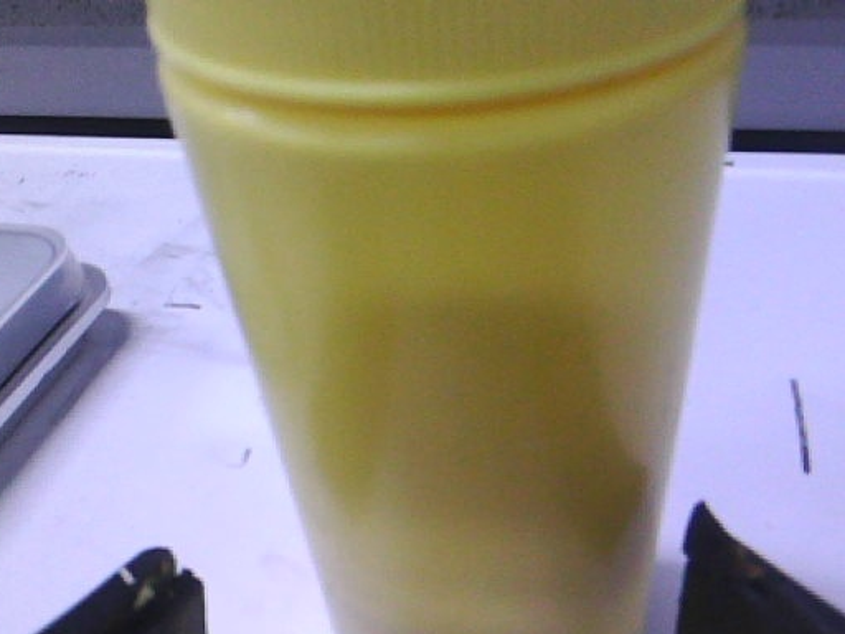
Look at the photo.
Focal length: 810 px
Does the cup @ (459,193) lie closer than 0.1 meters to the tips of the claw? yep
